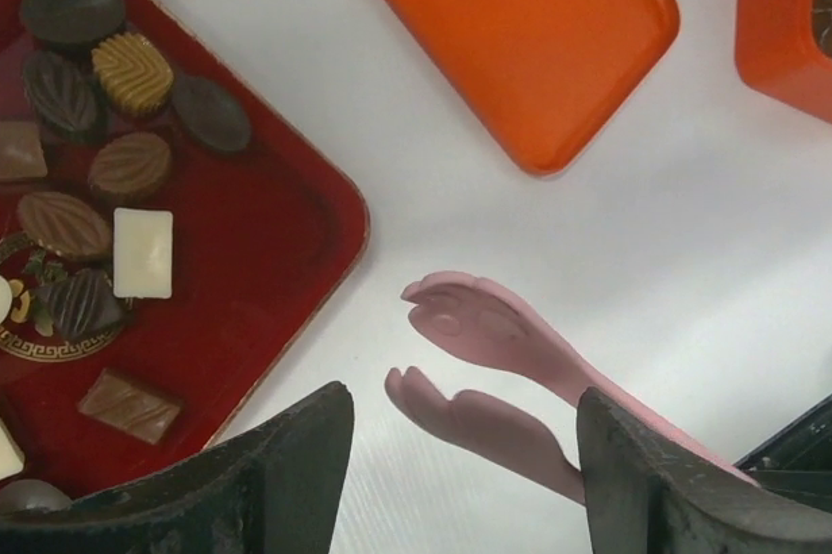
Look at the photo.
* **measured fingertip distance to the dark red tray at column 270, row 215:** 17.5 centimetres
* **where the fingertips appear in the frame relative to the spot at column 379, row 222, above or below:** below
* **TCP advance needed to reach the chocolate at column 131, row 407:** 4.2 centimetres
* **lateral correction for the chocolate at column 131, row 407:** left
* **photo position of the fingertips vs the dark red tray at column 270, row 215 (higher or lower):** lower
